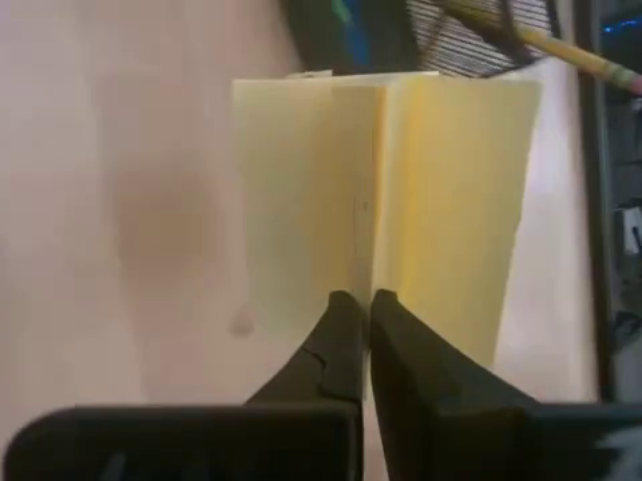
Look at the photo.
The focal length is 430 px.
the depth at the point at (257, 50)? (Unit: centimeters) 22.5 centimetres
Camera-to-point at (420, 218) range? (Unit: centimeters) 12.0 centimetres
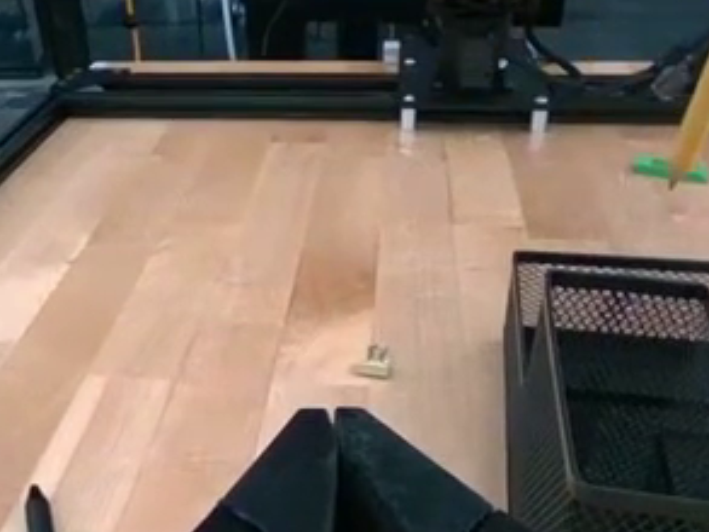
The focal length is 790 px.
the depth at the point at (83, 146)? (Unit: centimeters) 65.9 centimetres
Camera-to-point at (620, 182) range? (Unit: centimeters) 59.9 centimetres
